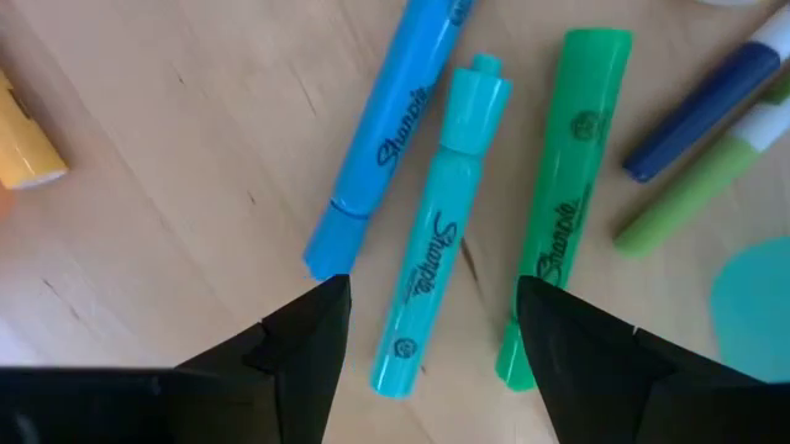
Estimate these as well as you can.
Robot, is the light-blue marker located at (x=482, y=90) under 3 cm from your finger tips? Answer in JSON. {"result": false}
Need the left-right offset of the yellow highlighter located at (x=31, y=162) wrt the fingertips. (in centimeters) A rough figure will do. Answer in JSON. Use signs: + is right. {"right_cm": -14}
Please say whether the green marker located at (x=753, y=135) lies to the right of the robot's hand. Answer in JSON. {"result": true}
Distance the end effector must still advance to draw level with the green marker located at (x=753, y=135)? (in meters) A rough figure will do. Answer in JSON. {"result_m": 0.02}
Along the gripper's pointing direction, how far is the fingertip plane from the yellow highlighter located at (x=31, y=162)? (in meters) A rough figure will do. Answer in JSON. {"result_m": 0.04}
